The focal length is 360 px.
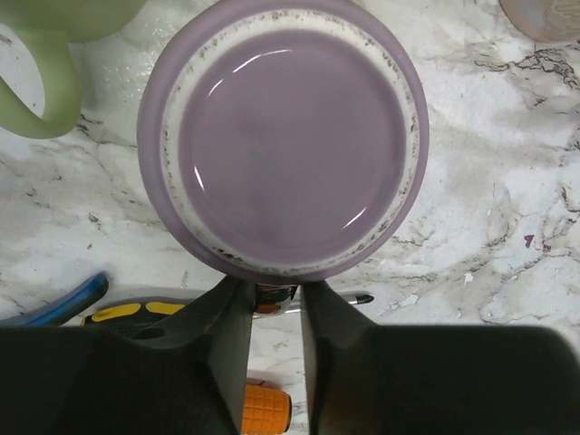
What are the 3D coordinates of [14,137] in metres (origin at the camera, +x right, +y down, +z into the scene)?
(-0.124, -0.037, 0.156)

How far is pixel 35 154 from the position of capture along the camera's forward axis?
0.159m

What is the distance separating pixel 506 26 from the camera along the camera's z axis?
18.1 cm

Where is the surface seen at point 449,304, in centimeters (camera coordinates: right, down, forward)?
(10.3, 5.4, 23.1)

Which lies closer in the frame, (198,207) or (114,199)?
(198,207)

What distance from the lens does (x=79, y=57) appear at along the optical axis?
0.495 feet

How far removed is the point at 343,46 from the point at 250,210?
0.173 feet

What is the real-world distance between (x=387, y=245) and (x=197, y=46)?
0.154m

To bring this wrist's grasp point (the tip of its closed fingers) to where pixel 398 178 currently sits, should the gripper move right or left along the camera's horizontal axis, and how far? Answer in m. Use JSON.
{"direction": "right", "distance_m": 0.039}

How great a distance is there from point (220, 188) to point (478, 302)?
20.5 cm

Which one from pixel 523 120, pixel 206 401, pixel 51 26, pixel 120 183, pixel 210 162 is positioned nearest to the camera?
pixel 206 401

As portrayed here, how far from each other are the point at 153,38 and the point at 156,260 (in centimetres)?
10.6

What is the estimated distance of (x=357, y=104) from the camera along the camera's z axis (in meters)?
0.103

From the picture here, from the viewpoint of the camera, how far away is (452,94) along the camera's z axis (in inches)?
7.37

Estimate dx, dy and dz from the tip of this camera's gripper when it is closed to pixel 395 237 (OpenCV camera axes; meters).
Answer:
(0.067, -0.009, 0.059)

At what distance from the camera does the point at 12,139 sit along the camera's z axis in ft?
0.510

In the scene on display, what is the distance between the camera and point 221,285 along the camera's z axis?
11.1 cm

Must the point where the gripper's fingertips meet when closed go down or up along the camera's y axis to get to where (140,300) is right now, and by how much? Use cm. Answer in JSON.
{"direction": "down", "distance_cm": 2.3}

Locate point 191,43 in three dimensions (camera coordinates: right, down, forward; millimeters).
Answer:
(-26, -45, 89)

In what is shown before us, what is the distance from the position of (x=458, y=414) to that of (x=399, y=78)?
9.2 centimetres

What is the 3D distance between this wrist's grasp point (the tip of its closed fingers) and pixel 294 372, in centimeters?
10.7

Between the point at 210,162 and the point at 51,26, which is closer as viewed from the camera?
the point at 210,162

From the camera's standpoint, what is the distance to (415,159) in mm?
109

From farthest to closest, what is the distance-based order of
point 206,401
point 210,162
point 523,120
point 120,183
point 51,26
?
point 523,120
point 120,183
point 51,26
point 210,162
point 206,401

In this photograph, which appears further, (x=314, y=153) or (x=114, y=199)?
(x=114, y=199)

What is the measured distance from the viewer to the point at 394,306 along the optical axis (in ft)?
0.733

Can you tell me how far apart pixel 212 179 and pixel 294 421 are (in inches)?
7.87
